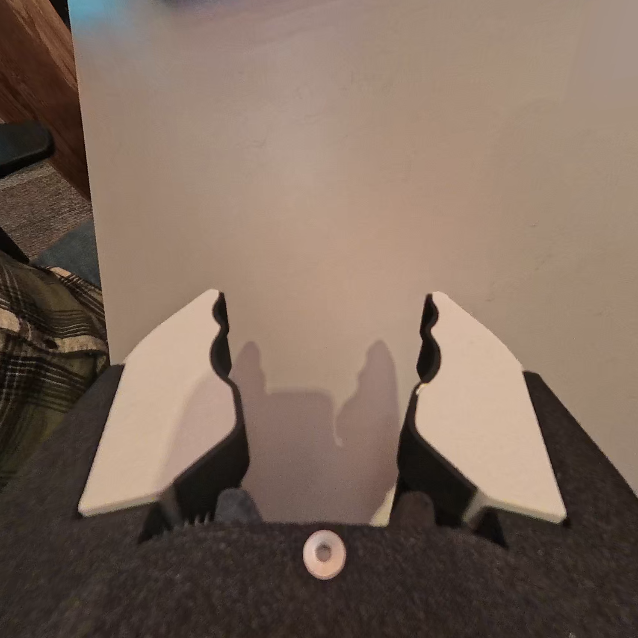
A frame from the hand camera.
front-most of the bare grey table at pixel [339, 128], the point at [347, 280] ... the point at [347, 280]
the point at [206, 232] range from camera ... 29.2 cm
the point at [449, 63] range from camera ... 34.1 cm
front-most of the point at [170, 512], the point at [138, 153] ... the point at [170, 512]
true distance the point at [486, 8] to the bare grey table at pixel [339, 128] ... 23.5 cm
